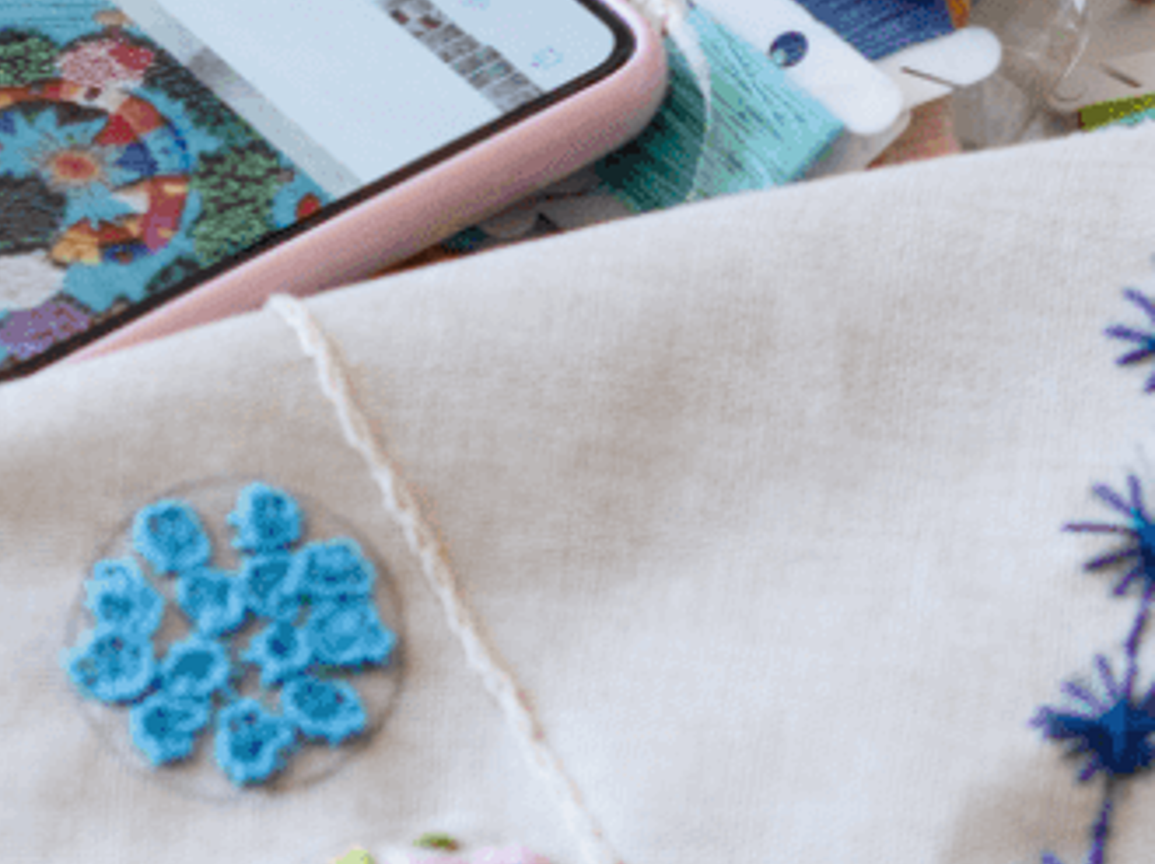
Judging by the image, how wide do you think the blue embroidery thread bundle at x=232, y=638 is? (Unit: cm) 3.9 cm.
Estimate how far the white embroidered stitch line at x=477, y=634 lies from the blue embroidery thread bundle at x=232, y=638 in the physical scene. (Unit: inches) 1.2 in.
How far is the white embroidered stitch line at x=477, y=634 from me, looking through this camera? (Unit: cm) 44.9 cm.
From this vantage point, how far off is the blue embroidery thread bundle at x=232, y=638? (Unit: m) 0.449 m.
